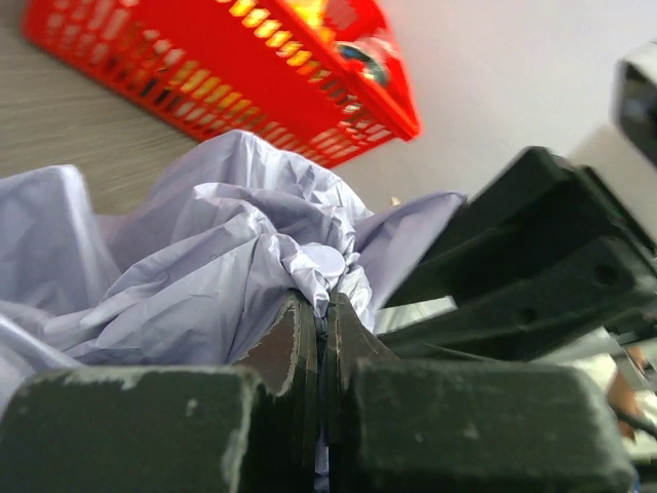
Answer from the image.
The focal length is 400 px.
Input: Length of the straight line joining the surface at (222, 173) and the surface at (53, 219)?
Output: 11.5 cm
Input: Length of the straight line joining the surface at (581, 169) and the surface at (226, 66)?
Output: 39.0 cm
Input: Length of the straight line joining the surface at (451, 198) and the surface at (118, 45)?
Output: 40.4 cm
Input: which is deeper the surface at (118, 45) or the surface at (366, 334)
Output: The surface at (118, 45)
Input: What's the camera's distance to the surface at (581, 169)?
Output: 17.4 cm
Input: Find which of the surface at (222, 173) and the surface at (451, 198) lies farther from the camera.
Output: The surface at (222, 173)
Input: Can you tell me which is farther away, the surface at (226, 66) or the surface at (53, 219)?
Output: The surface at (226, 66)
